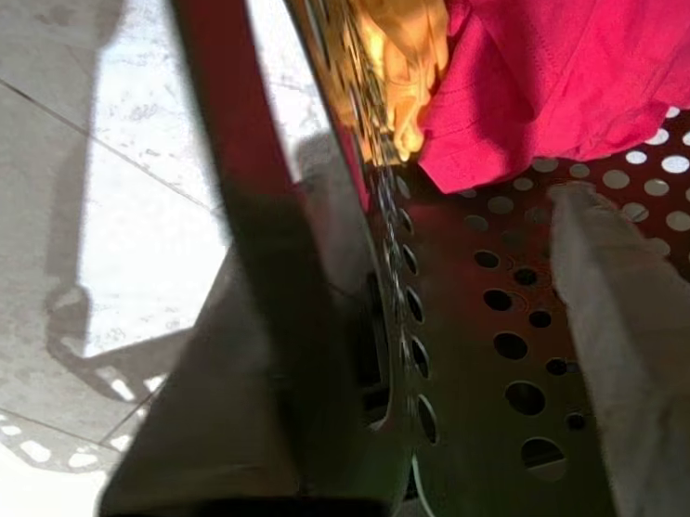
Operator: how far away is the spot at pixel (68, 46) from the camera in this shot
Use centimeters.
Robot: ~42.1 cm
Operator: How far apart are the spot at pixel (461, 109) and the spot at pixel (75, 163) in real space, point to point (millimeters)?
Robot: ~324 mm
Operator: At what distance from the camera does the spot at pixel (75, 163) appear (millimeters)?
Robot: ~478 mm
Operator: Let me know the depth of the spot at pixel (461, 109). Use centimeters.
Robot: ~29.3 cm
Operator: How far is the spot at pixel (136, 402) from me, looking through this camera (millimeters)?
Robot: ~668 mm
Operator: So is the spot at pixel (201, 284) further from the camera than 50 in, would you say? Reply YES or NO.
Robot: NO
